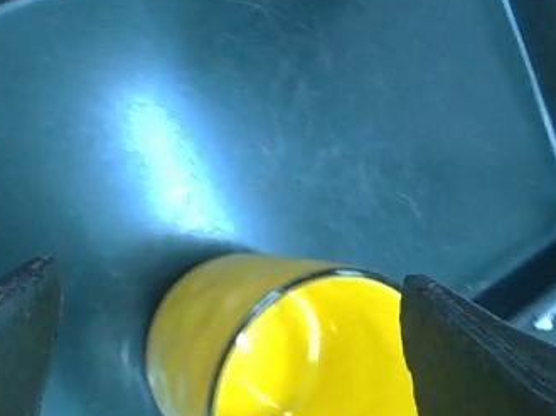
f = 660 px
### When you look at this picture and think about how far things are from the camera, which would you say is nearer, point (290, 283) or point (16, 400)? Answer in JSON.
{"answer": "point (16, 400)"}

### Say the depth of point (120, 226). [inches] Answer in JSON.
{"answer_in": 10.3}

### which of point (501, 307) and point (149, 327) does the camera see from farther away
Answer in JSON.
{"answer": "point (501, 307)"}

